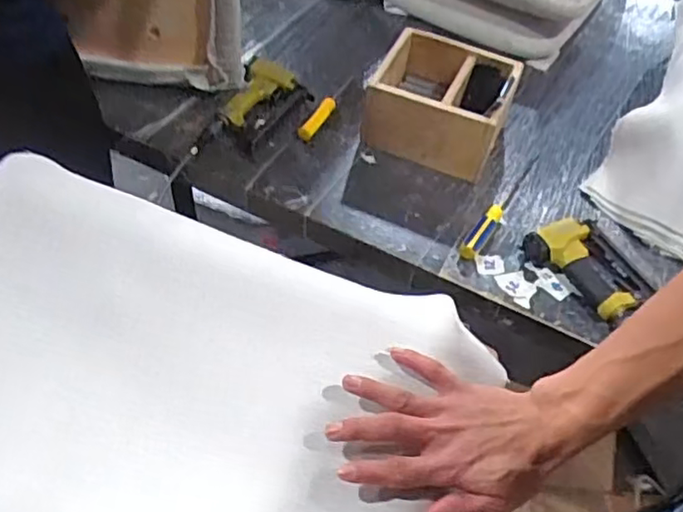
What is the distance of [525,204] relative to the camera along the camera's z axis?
1066 millimetres

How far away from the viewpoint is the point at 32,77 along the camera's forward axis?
1.02 m

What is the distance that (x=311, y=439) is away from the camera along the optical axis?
51.5 cm

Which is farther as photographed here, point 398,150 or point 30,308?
point 398,150

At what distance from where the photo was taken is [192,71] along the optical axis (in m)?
1.17

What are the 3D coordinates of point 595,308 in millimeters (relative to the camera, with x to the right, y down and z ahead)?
(372, 77, 943)

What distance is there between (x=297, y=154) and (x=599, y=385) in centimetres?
77.1

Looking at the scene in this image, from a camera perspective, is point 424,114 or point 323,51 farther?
point 323,51

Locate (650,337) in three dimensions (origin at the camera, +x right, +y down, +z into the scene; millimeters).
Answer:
(205, 54, 428)

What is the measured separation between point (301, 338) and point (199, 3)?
2.389ft

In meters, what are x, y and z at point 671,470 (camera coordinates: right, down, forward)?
(0.637, 0.414, 1.241)

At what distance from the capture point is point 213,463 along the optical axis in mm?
505

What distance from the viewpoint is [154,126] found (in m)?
1.14

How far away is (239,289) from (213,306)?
0.03m

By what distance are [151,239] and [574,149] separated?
2.705ft

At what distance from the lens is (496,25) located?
1.28 meters

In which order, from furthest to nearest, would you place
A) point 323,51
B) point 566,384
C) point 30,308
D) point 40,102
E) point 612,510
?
point 323,51, point 612,510, point 40,102, point 30,308, point 566,384

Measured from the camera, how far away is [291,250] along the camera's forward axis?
1.03m

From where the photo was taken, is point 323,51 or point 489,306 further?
point 323,51

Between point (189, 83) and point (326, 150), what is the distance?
11.33 inches

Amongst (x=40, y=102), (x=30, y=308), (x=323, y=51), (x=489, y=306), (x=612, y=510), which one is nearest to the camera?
(x=30, y=308)

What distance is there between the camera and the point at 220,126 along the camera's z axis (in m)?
1.12

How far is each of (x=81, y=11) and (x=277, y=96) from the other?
14.80 inches
